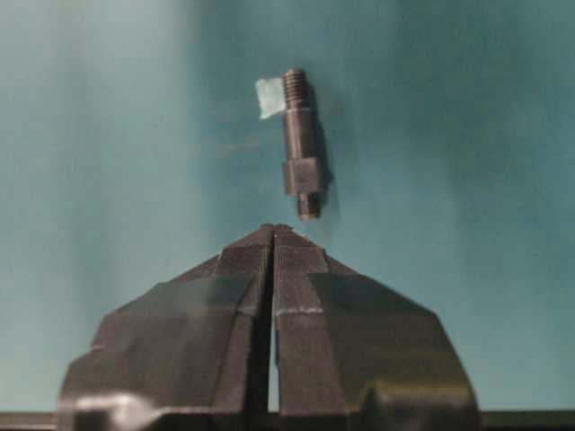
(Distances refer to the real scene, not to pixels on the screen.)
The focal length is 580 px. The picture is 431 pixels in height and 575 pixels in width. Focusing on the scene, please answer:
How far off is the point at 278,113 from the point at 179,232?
0.233ft

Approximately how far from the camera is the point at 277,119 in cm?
26.3

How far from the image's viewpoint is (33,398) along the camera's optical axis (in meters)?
0.281

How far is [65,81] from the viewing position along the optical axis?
10.43 inches

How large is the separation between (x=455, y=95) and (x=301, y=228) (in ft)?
0.299

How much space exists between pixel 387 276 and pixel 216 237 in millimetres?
81

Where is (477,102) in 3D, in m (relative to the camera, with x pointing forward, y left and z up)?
(0.261, -0.086, 0.054)

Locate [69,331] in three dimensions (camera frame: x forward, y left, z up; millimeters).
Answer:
(277, 102, -51)

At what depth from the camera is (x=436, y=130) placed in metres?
0.262

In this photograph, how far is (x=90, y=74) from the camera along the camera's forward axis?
26.4cm

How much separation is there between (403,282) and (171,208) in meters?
0.112

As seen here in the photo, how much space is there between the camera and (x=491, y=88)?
26.0 centimetres

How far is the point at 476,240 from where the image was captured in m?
0.267

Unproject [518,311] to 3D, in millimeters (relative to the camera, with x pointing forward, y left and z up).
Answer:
(270, -109, -40)

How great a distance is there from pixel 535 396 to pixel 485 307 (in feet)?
0.162

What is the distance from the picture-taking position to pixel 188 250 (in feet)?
0.888

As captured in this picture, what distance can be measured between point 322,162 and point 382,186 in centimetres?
2.9

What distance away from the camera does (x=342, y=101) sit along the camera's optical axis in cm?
26.2
